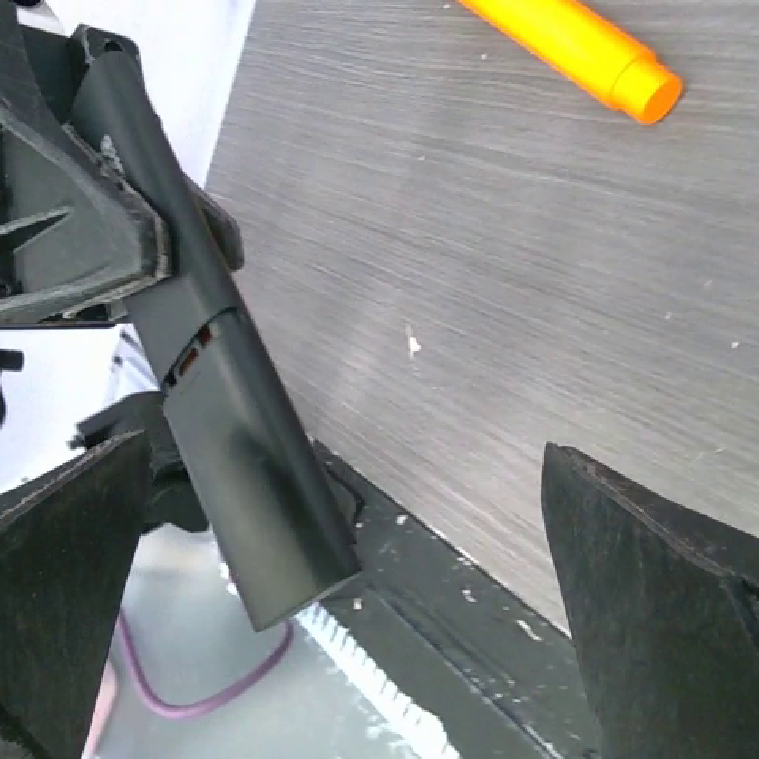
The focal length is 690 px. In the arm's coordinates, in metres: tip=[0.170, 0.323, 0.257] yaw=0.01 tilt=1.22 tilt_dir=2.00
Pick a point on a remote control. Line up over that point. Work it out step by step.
Remote control: pixel (226, 445)
Where the gripper would land: (735, 474)
Error right in the image ~ -0.024 m
Error up in the image ~ 0.003 m
Image right, in the arm's axes = (cos(yaw), sin(yaw)) = (cos(0.01), sin(0.01)) = (1.000, 0.010)
Image up, in the arm's axes = (-sin(yaw), cos(yaw)) = (-0.010, 1.000)
Move = error right * image right + error up * image up = -0.024 * (1.000, 0.010) + 0.003 * (-0.010, 1.000) = (-0.024, 0.003) m
Goal = tip + move = (0.170, 0.323) + (-0.024, 0.003) = (0.146, 0.326) m
Distance to move = sqrt((-0.024)**2 + 0.003**2) = 0.024 m
Lined up before the move (within 0.02 m)? 0.024 >= 0.02, so no
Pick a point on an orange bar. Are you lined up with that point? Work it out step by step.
Orange bar: pixel (570, 40)
Where the gripper would land: (735, 474)
Error right in the image ~ -0.049 m
Error up in the image ~ 0.222 m
Image right, in the arm's axes = (cos(yaw), sin(yaw)) = (cos(0.01), sin(0.01)) = (1.000, 0.010)
Image up, in the arm's axes = (-sin(yaw), cos(yaw)) = (-0.010, 1.000)
Move = error right * image right + error up * image up = -0.049 * (1.000, 0.010) + 0.222 * (-0.010, 1.000) = (-0.051, 0.222) m
Goal = tip + move = (0.170, 0.323) + (-0.051, 0.222) = (0.119, 0.545) m
Distance to move = sqrt((-0.051)**2 + 0.222**2) = 0.228 m
Lined up (within 0.02 m)? 0.228 >= 0.02, so no
